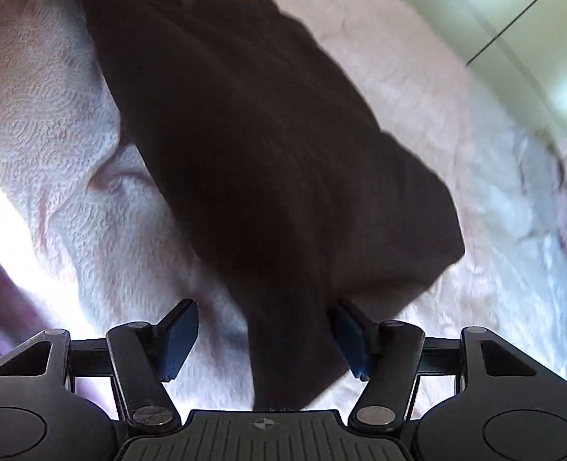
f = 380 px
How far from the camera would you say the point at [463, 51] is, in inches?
72.9
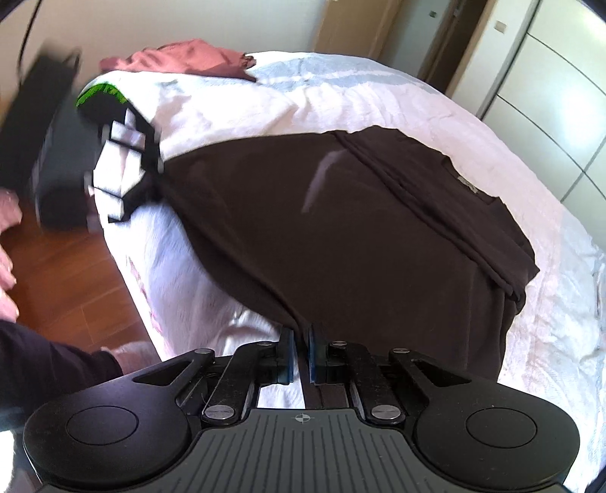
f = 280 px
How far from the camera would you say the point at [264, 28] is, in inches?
53.5
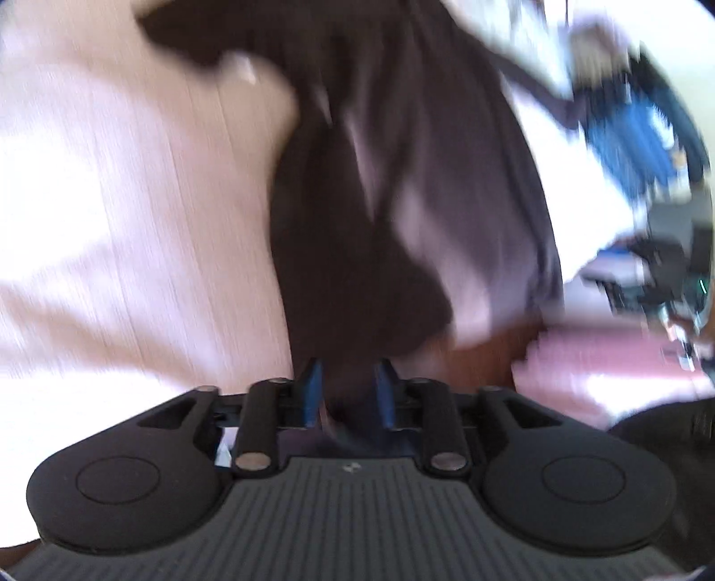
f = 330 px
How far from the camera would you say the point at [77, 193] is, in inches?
8.2
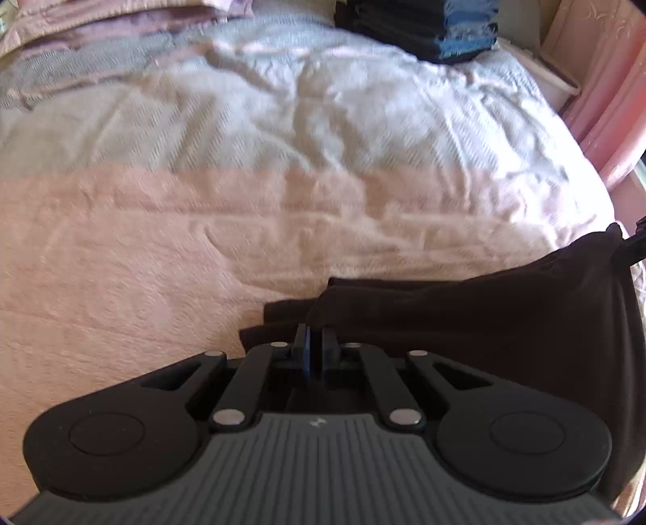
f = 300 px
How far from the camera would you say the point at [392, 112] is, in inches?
12.0
